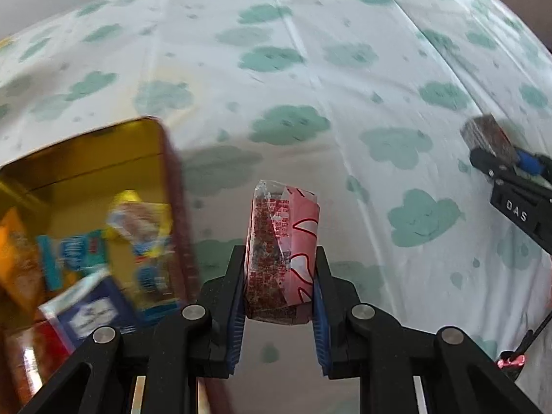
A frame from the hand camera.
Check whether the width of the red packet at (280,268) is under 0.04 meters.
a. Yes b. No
a.
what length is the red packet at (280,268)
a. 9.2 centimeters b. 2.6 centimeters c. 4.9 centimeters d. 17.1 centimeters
c.
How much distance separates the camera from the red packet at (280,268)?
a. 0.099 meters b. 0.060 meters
a.
